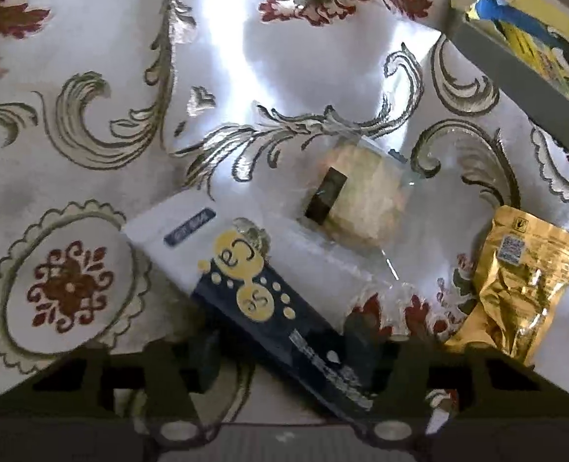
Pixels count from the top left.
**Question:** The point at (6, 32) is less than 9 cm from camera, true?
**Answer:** no

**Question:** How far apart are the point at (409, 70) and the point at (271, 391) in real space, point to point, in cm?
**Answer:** approx. 16.7 cm

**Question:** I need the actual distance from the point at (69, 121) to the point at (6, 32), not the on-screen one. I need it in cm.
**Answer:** approx. 7.3 cm

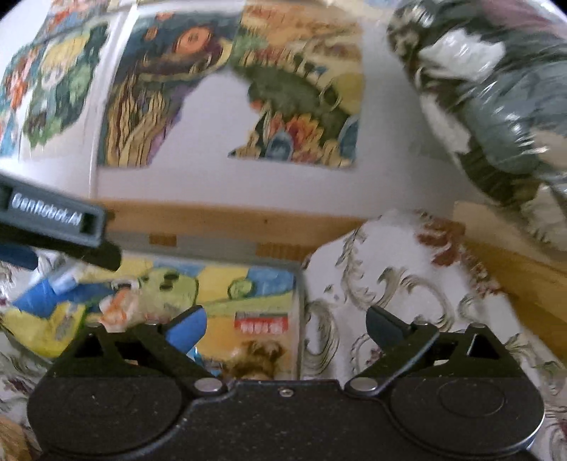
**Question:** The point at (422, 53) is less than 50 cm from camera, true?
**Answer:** yes

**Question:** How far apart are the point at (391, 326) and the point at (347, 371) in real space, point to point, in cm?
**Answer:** approx. 14.4 cm

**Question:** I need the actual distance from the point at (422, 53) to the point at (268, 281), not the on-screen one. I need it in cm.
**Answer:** approx. 39.2 cm

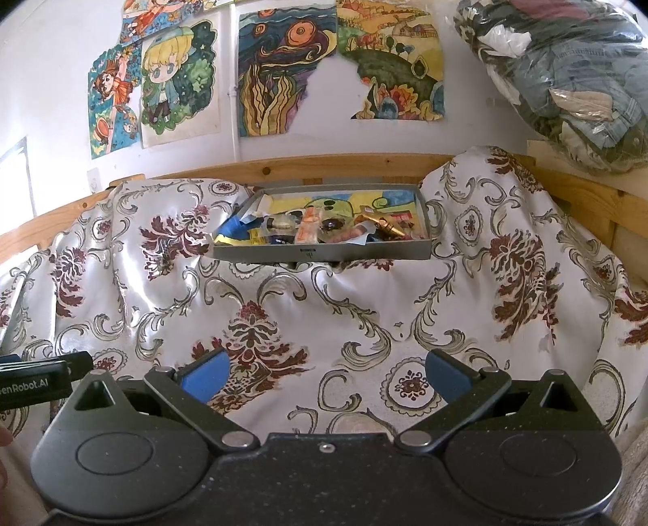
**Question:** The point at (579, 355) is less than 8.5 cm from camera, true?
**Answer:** no

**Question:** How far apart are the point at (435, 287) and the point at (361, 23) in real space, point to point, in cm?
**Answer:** approx. 66.8 cm

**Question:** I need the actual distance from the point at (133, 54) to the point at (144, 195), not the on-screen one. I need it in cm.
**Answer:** approx. 54.5 cm

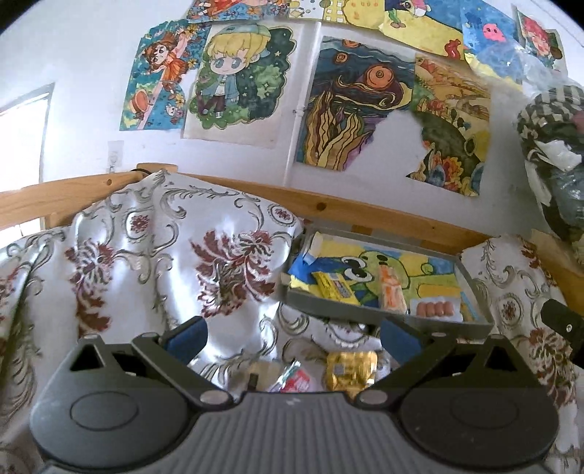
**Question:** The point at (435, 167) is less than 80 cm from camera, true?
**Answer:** yes

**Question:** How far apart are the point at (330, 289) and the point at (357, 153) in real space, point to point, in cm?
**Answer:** approx. 37.8 cm

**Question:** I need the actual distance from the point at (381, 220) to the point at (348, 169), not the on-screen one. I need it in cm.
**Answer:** approx. 15.3 cm

